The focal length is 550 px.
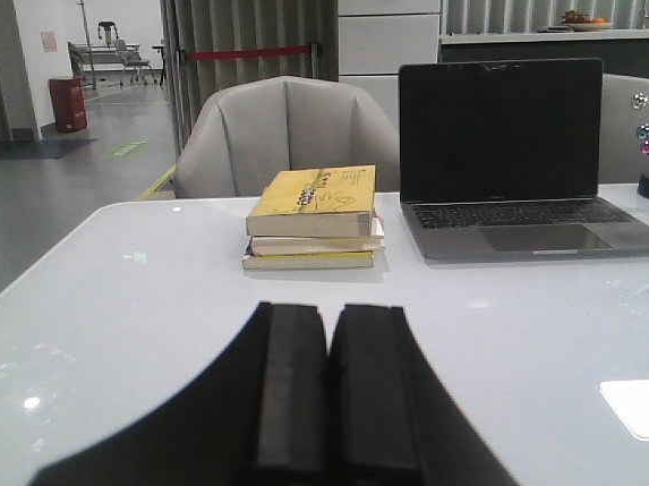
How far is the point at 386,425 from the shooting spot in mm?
79

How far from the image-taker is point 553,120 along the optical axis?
2.694ft

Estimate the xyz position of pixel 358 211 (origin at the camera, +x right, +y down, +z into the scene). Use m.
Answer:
(0.039, -0.036, 0.631)

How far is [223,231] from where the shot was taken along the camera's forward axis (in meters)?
0.789

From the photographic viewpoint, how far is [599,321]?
1.710ft

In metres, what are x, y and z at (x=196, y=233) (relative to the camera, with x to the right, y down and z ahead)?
(-0.180, -0.013, 0.783)

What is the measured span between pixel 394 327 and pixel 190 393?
4.1cm

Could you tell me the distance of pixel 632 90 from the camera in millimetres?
1097

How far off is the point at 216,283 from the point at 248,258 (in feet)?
0.158

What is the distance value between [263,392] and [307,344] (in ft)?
0.058

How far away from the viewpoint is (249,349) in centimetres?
9.9

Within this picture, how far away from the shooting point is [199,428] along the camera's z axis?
2.97 inches

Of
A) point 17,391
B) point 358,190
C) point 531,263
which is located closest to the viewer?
point 17,391

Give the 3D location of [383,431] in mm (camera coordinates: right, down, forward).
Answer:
(8, 26, 78)

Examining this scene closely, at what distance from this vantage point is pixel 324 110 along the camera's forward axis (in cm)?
119.2

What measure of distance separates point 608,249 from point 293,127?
737mm

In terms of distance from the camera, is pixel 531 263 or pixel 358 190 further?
pixel 358 190

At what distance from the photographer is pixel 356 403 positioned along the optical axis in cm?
8.3

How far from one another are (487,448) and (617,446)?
1.167 feet

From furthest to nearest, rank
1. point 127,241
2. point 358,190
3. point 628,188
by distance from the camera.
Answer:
point 628,188 → point 127,241 → point 358,190

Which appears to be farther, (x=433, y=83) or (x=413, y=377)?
(x=433, y=83)

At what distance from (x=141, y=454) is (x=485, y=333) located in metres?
0.475

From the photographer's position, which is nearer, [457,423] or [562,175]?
[457,423]
